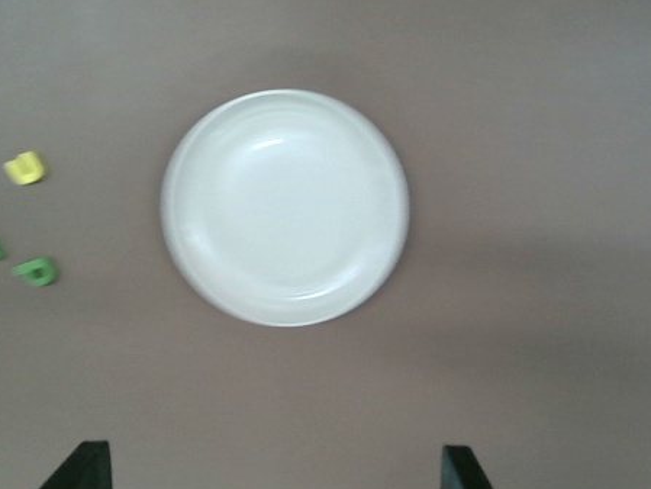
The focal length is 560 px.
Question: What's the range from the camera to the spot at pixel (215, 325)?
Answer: 0.517 m

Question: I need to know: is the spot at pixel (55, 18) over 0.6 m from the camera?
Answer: nope

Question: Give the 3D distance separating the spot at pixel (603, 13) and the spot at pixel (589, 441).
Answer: 0.381 m

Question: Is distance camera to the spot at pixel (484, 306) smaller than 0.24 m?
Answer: nope

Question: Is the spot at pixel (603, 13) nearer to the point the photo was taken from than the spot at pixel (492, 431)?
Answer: yep

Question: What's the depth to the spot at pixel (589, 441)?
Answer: 0.529 m

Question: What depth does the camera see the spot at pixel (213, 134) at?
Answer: 0.464 m

